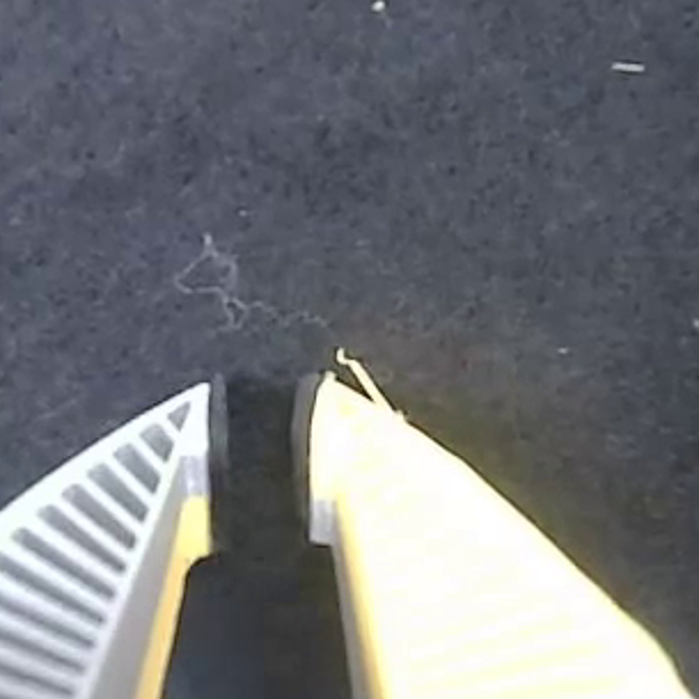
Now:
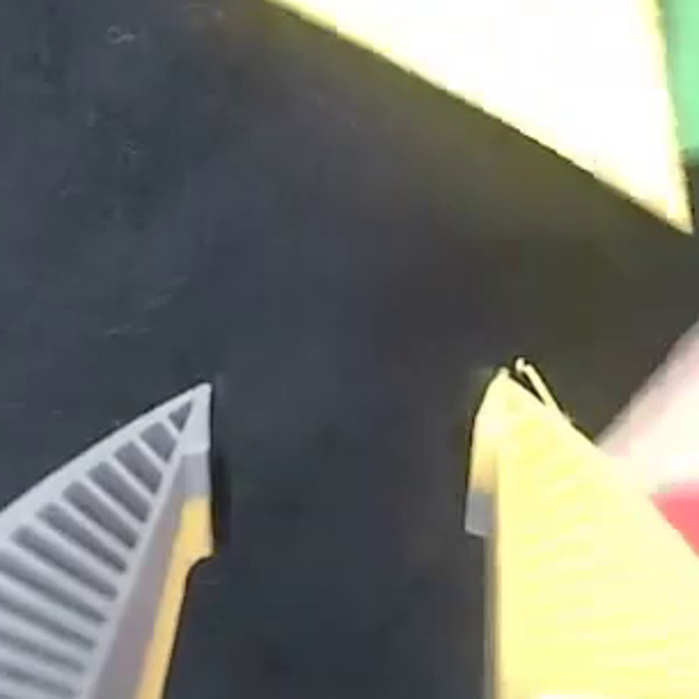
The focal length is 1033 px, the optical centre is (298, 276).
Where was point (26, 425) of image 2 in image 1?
[671, 528]
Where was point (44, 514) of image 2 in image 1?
on the gripper
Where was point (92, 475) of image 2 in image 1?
on the gripper
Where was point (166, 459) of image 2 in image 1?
on the gripper
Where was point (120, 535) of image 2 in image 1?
on the gripper
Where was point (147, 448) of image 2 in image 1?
on the gripper
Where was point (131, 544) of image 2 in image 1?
on the gripper
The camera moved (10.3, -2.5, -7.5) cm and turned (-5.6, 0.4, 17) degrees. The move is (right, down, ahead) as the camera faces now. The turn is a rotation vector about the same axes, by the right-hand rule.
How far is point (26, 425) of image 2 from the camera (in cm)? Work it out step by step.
Match in image 1: (671, 528)
Lens distortion: small
Without the rotation = (671, 528) rotated by (5.6, -0.4, -17) degrees = (700, 308)
Parallax in x = 700 − 26 = 674 px
Pixels from centre = 700 − 298 = 402 px
Depth = (focal length × move right − pixels from centre × move ahead) / parallax = (1033 × 10.3 − 402 × (-7.5)) / 674 = (10639.9 − (-3015)) / 674 = 13654.9 / 674 = 20.3 cm
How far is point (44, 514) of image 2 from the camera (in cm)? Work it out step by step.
Match in image 1: it moves with the camera, so can't triangulate
Depth by eye ≈ 10.3 cm
